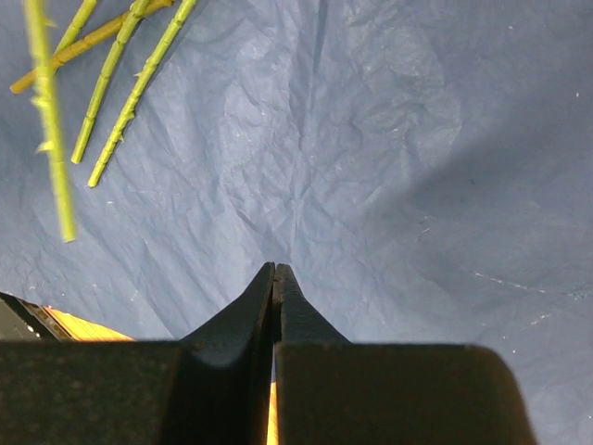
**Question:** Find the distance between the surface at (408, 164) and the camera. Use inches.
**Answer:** About 7.3 inches from the camera.

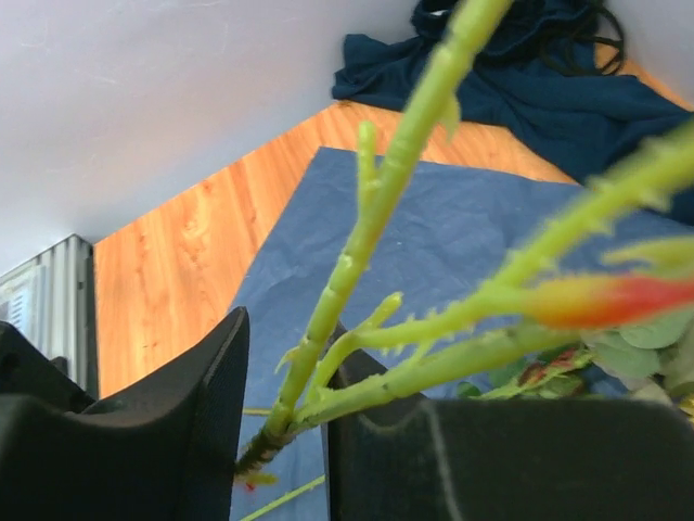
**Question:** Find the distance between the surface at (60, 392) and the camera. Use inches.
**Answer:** About 5.4 inches from the camera.

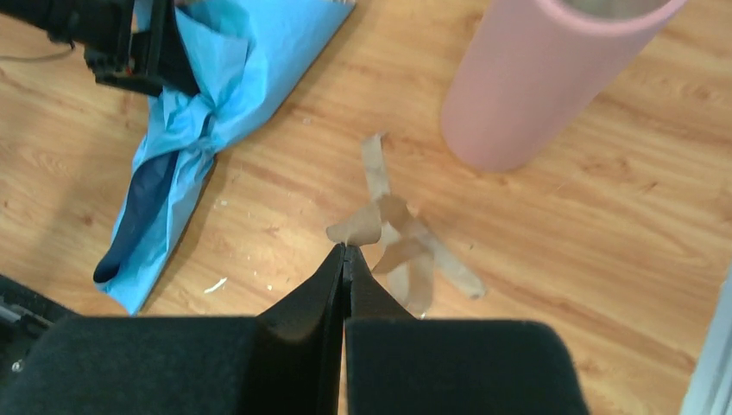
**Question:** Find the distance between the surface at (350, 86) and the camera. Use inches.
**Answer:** About 19.1 inches from the camera.

